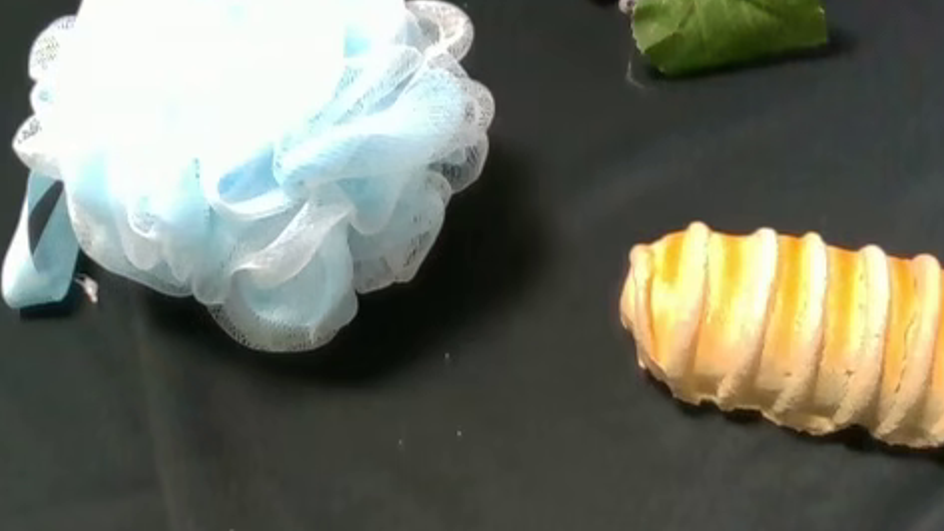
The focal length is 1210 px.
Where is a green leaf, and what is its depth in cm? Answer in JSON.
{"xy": [735, 2], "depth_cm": 46.5}
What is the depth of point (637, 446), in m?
0.405
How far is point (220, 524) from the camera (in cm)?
39.7
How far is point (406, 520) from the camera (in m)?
0.395
